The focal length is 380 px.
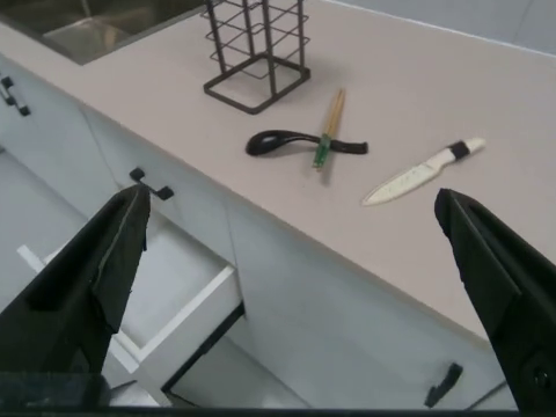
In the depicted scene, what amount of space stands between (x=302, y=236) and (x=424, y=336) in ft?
0.61

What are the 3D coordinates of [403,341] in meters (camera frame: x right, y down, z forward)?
(0.160, 0.170, 0.491)

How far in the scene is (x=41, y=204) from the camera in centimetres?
153.5

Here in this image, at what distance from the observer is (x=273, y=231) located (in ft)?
1.66

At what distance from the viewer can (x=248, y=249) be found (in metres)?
0.61

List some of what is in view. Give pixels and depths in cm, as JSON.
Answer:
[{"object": "spoon", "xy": [286, 141], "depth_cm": 52.9}]

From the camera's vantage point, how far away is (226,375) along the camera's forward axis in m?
1.09

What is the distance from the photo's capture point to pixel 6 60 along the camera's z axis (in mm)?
746

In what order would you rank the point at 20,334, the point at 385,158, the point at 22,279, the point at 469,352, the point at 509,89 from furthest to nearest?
the point at 22,279 > the point at 509,89 > the point at 385,158 > the point at 469,352 > the point at 20,334

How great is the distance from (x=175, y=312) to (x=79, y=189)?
1.889 ft

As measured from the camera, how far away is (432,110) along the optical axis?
644mm

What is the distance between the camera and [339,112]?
61.9 cm

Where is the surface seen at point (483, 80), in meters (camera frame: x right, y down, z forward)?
(0.388, -0.242, 0.726)

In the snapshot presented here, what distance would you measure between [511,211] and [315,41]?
1.756ft

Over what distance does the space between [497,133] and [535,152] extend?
60 mm

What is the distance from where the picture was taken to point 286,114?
61.5 centimetres

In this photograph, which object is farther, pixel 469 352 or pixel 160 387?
pixel 160 387

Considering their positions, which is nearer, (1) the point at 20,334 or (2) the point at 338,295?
(1) the point at 20,334
